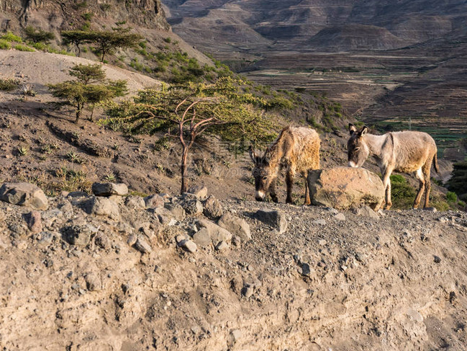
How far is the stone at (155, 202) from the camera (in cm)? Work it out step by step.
Edges: (144, 201), (164, 201)
Actual span ≈ 34.6 cm
Span in the image = 164 − 144 = 20 px
Focal length ≈ 440 px
Depth = focal length × actual span ÷ span in the image = 440 × 34.6 ÷ 20 = 761.2 cm
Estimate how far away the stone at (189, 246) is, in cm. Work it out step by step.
Edges: (181, 240), (197, 251)
Actual span ≈ 28.9 cm
Span in the image = √((197 − 181)² + (251 − 240)²) = 19 px
Depth = focal length × actual span ÷ span in the image = 440 × 28.9 ÷ 19 = 669.3 cm
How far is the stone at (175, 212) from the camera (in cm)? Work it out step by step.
Edges: (166, 203), (182, 219)
Actual span ≈ 37.3 cm
Span in the image = √((182 − 166)² + (219 − 203)²) = 23 px
Depth = focal length × actual span ÷ span in the image = 440 × 37.3 ÷ 23 = 713.6 cm
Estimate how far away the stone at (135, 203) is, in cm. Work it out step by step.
Edges: (124, 202), (145, 202)
Actual span ≈ 33.6 cm
Span in the image = 145 − 124 = 21 px
Depth = focal length × actual span ÷ span in the image = 440 × 33.6 ÷ 21 = 704.0 cm
